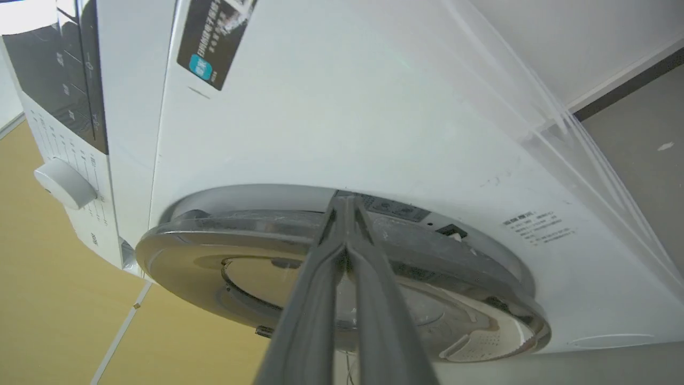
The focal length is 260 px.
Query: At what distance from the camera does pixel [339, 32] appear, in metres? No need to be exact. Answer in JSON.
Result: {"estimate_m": 0.11}
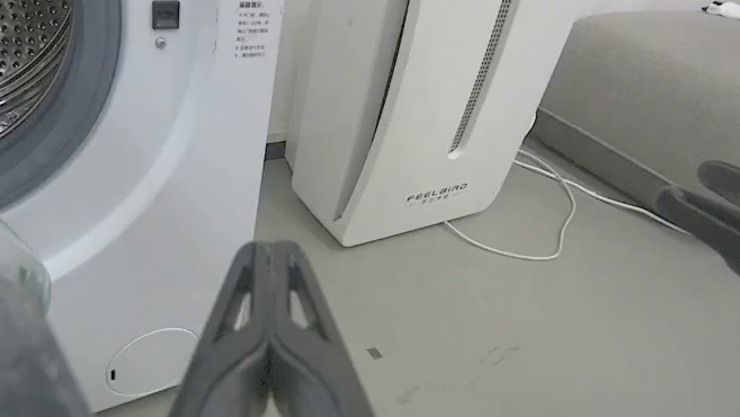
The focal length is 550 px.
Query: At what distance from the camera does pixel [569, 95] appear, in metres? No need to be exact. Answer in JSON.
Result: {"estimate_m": 1.43}
